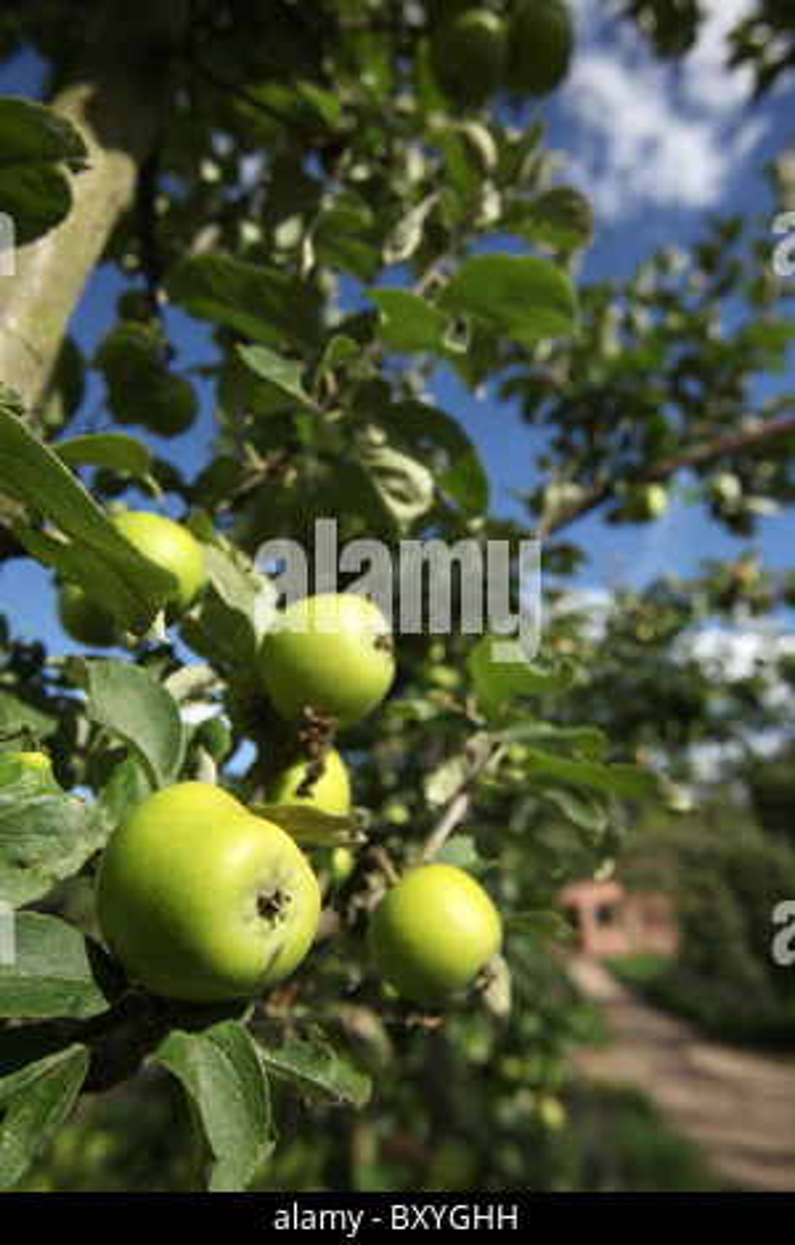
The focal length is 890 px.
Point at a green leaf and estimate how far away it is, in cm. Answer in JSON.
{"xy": [223, 1095], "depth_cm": 24.7}
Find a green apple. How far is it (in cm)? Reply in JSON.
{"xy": [205, 896], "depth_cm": 24.9}
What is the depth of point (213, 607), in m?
0.349
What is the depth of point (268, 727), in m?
0.356
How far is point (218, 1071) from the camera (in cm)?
25.0
